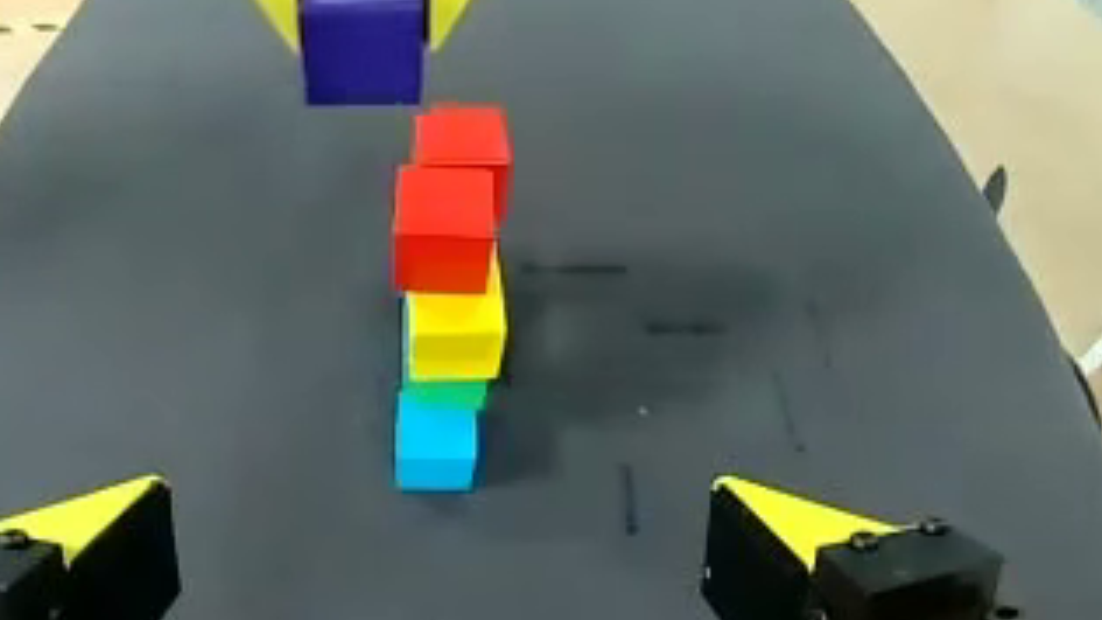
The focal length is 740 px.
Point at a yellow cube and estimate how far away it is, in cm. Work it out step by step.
Position in the image: (456, 334)
Endpoints: (407, 315), (505, 315)
Size in the image = 505 - 407 = 98 px
Physical size ≈ 3.1 cm
Depth = focal length · physical size / size in the image = 740 · 3.1 / 98 = 23.4 cm
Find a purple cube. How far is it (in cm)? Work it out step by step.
Position in the image: (362, 8)
Endpoints: (302, 29), (425, 29)
Size in the image = 425 - 302 = 123 px
Physical size ≈ 3.0 cm
Depth = focal length · physical size / size in the image = 740 · 3.0 / 123 = 18.0 cm
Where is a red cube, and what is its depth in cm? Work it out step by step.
Position in the image: (439, 222)
Endpoints: (444, 169), (444, 292)
Size in the image = 292 - 169 = 123 px
Physical size ≈ 3.9 cm
Depth = focal length · physical size / size in the image = 740 · 3.9 / 123 = 23.5 cm
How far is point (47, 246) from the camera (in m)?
0.360
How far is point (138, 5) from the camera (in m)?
0.535
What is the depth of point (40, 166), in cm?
40.3
